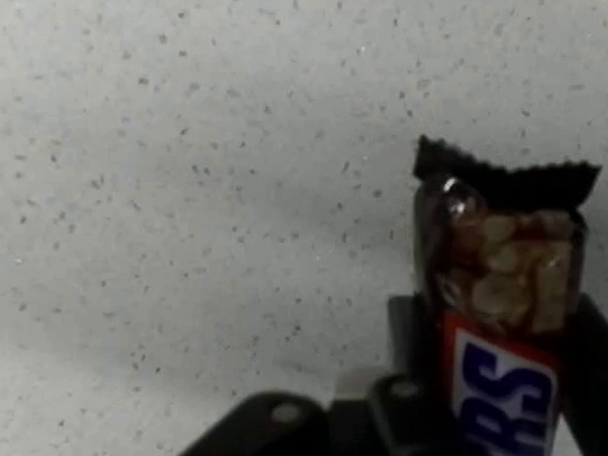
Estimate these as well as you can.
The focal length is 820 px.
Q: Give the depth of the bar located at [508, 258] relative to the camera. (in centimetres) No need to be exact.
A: I'd estimate 14 cm.
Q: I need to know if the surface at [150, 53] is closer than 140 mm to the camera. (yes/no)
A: No.
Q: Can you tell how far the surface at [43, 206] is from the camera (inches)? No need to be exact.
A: 11 in.
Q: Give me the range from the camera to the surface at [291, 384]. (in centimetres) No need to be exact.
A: It's 31 cm away.
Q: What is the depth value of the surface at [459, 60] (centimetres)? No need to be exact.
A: It's roughly 27 cm from the lens.
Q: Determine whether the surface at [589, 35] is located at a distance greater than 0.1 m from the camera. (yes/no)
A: Yes.
